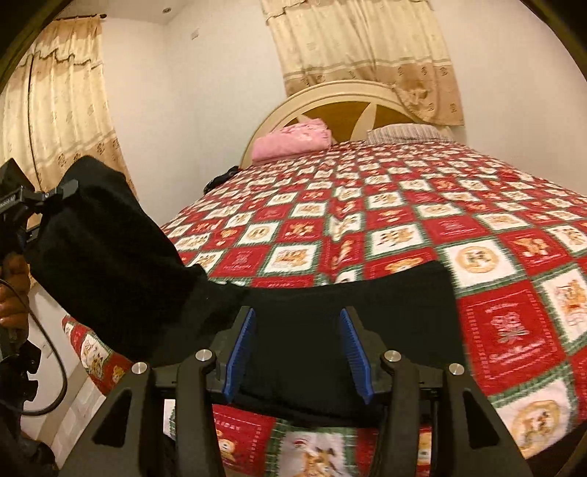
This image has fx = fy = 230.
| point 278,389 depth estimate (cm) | 11.8 |
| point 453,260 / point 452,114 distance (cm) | 183.8 |
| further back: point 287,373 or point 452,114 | point 452,114 |
